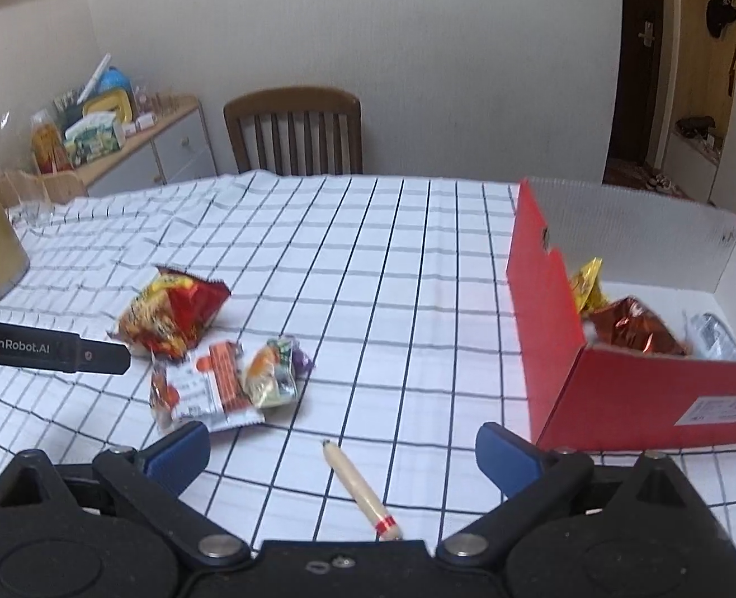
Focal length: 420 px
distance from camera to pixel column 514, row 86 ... 41.4 inches
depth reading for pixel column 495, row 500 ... 9.3 inches
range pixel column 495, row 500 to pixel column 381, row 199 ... 16.3 inches
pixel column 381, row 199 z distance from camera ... 21.7 inches
